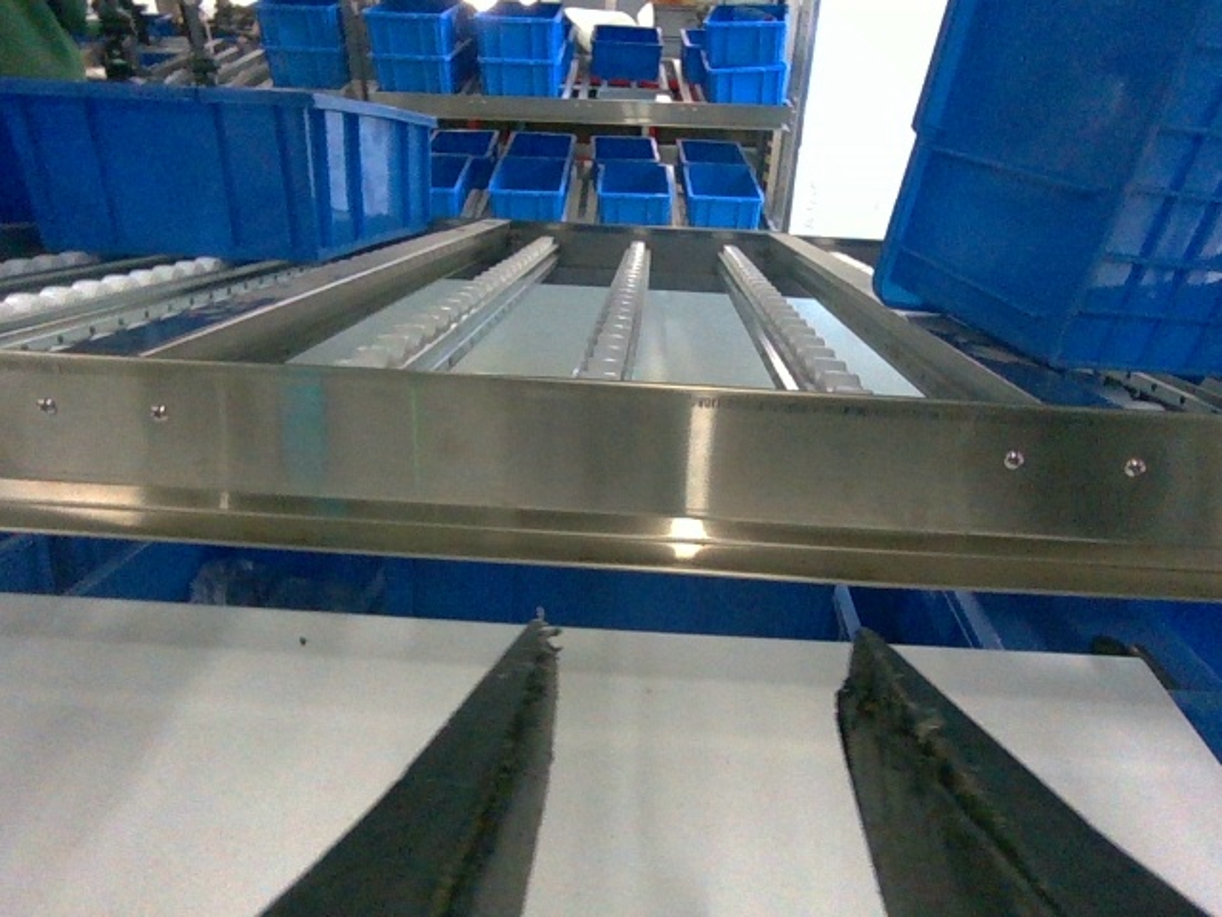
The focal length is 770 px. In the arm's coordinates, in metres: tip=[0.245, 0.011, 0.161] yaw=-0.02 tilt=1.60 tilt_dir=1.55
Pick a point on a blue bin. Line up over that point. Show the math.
Blue bin: pixel (1089, 172)
Spot straight below the gripper: below the image
Offset right in the image ≈ 0.235 m
Offset up in the image ≈ 0.364 m
Image right, in the arm's axes = (cos(yaw), sin(yaw)) = (cos(-0.02), sin(-0.02)) = (1.000, -0.020)
Image up, in the arm's axes = (-sin(yaw), cos(yaw)) = (0.020, 1.000)
Move = offset right × image right + offset up × image up = 0.235 × (1.000, -0.020) + 0.364 × (0.020, 1.000) = (0.242, 0.359) m
Target = tip + move = (0.245, 0.011) + (0.242, 0.359) = (0.487, 0.370) m
Length of the move = √(0.242² + 0.359²) = 0.433 m
Already lined up (within 0.02 m)? 0.433 ≥ 0.02, so no
